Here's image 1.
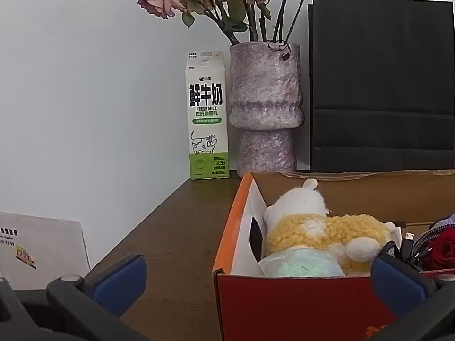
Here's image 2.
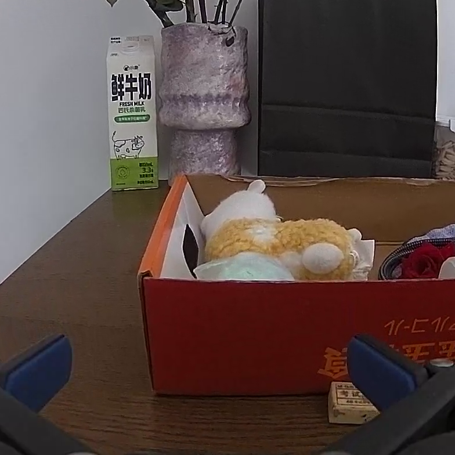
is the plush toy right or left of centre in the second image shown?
Right
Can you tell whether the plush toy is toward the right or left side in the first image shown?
Right
